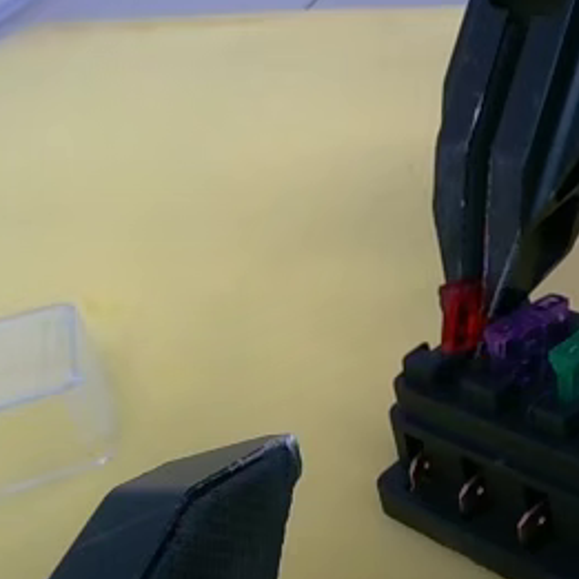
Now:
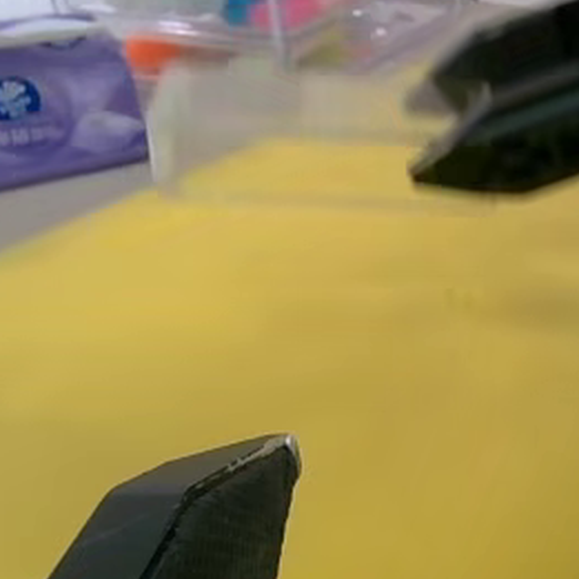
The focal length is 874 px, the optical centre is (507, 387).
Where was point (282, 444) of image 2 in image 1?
on the gripper
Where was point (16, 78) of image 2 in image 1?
out of view
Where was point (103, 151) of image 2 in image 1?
out of view
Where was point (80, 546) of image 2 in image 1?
on the gripper
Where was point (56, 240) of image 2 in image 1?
out of view
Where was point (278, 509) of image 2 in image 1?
on the gripper
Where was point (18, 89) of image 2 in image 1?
out of view
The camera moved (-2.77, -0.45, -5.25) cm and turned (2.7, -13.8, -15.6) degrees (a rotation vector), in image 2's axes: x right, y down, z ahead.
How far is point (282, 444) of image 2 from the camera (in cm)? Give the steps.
Same point in image 1: it moves with the camera, so can't triangulate
Estimated depth ≈ 9.8 cm
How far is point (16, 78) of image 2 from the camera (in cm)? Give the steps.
Same point in image 1: out of view, so can't triangulate
Estimated depth ≈ 42.6 cm
